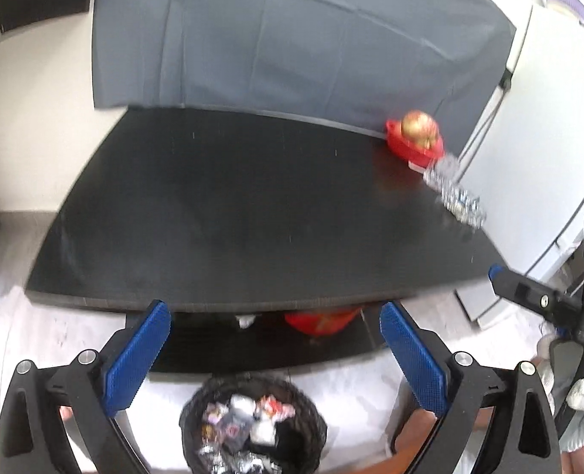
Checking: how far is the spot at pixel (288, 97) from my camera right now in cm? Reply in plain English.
The camera is 56.1 centimetres from the spot at pixel (288, 97).
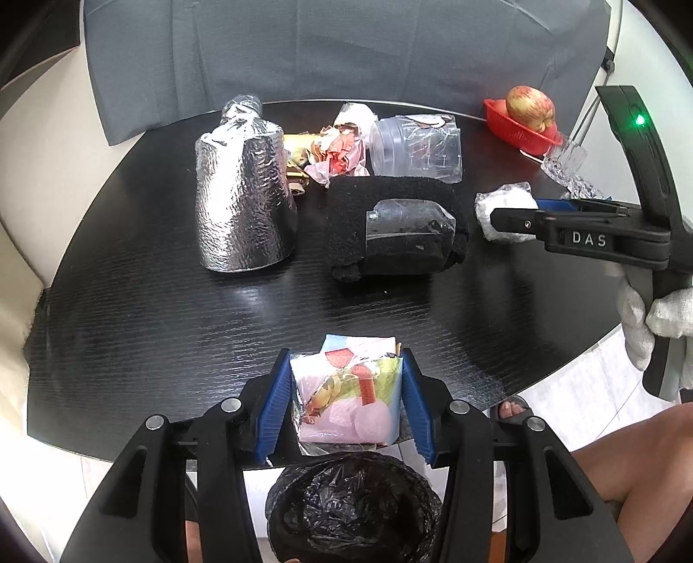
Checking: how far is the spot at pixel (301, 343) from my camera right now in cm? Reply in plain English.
The camera is 14.2 centimetres from the spot at pixel (301, 343).
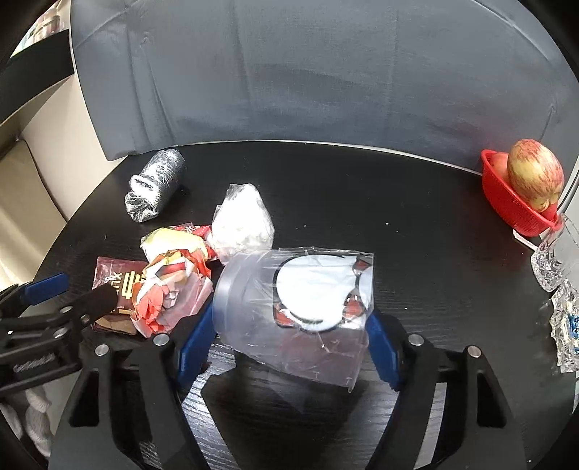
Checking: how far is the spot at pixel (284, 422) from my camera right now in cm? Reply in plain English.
The camera is 9.9 centimetres from the spot at pixel (284, 422).
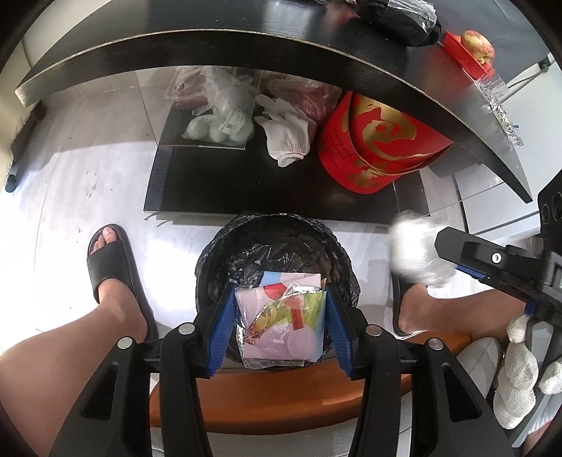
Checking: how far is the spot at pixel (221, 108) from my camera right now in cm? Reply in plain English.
The camera is 33.6 centimetres from the spot at pixel (221, 108).
